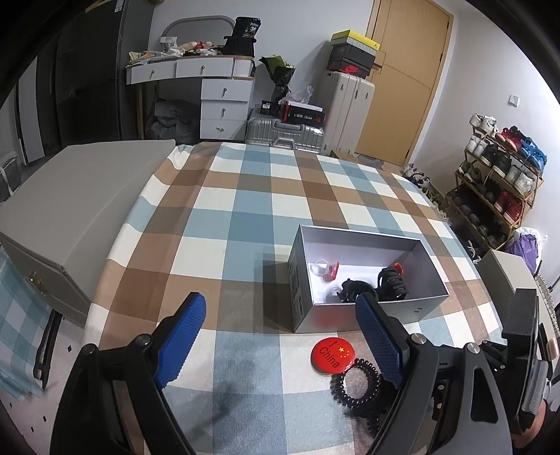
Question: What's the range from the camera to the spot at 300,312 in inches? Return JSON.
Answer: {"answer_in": 7.4}

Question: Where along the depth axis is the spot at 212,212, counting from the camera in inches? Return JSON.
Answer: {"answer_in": 12.3}

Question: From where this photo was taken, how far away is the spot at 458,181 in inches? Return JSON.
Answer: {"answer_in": 49.7}

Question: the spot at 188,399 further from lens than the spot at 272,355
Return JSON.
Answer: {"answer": false}

